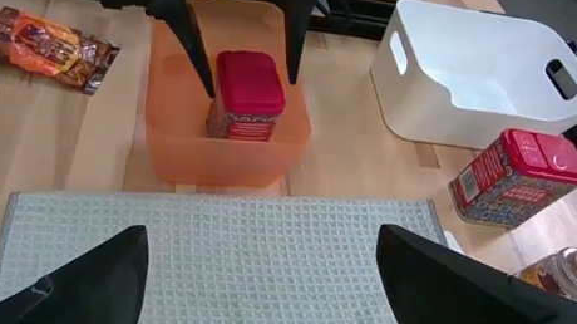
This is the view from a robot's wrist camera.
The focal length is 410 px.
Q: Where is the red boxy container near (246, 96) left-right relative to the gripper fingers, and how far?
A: My estimate is 0.002 metres to the left.
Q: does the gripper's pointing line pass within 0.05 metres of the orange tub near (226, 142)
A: Yes.
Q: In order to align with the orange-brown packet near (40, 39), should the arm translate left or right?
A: Left, judging by the image.
